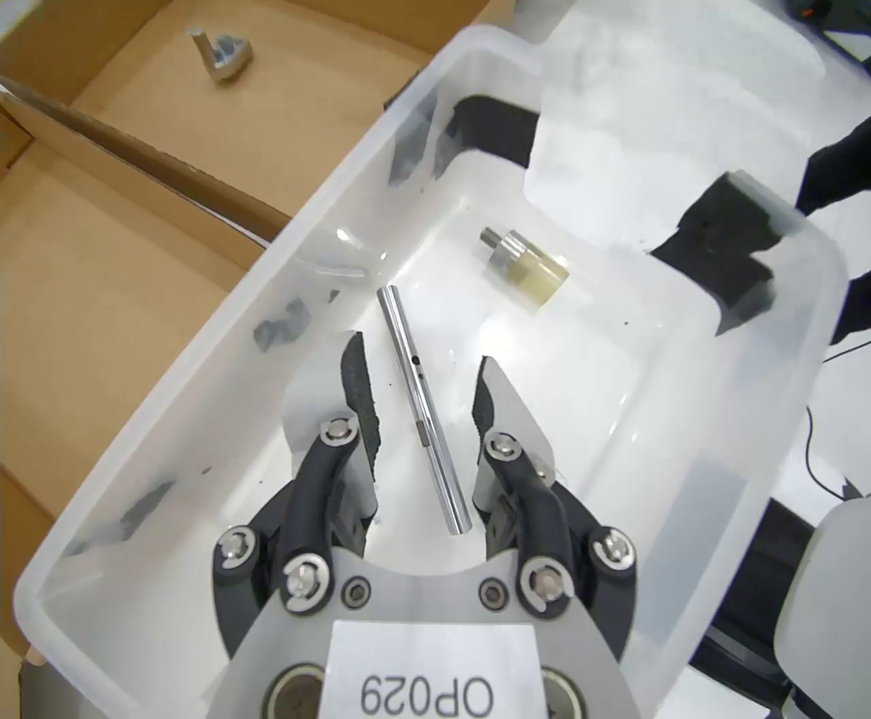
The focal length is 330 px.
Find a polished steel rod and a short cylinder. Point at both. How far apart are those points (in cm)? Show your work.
Polished steel rod: pixel (422, 409), depth ≈ 19.7 cm
Short cylinder: pixel (527, 267), depth ≈ 20.2 cm
Gap across the image ≈ 11.0 cm
Depth gap = 20.2 − 19.7 = 0.5 cm
Distance = √(gap across the image² + depth gap²) = √(11.0² + 0.5²) = 11.0 cm
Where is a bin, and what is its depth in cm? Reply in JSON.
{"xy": [491, 40], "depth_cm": 14.0}
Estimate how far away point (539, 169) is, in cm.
22.9
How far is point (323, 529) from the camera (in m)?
0.067
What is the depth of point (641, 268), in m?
0.219
